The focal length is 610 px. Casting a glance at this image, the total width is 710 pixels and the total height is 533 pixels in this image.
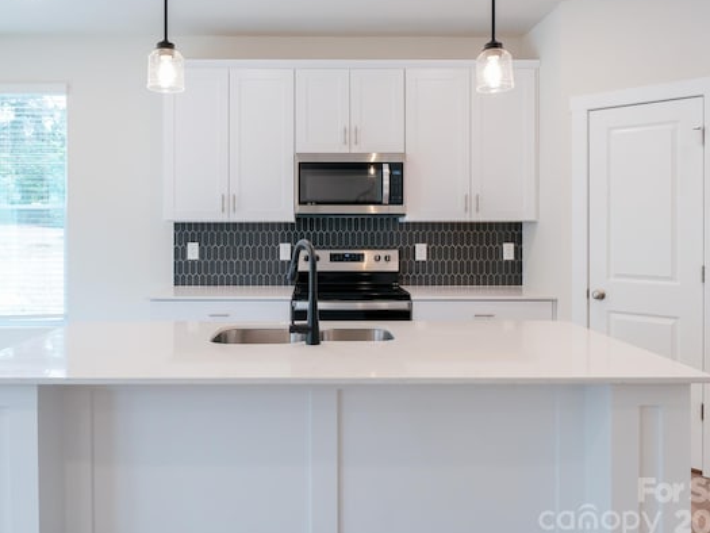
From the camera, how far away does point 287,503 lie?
1.82 m

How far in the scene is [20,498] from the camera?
1661mm

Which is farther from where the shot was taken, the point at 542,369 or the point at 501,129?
the point at 501,129

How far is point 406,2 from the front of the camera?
142 inches

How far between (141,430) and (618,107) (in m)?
2.94

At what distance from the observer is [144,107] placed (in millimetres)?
4164

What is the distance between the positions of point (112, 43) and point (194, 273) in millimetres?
1649

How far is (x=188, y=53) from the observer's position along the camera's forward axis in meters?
4.19

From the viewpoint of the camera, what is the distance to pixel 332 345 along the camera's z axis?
81.4 inches

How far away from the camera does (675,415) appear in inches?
65.9

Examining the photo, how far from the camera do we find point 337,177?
3.85 meters

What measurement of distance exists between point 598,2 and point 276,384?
299 centimetres

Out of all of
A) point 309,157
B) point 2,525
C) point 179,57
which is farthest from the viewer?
point 309,157

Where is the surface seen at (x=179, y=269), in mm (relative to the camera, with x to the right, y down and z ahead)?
(-1213, 23, 4215)

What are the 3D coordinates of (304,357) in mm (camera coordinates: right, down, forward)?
(-150, 274, 1839)

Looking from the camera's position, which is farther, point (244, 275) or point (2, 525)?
point (244, 275)

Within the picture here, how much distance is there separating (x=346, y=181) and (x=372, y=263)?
653mm

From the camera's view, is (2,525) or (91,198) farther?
(91,198)

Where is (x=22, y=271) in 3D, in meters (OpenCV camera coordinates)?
(-2.31, 0.03, 4.22)

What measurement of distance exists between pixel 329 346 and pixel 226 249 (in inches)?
93.6

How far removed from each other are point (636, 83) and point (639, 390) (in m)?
2.24

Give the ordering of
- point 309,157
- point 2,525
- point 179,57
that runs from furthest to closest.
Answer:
point 309,157 > point 179,57 > point 2,525

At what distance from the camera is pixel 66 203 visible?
4.17m
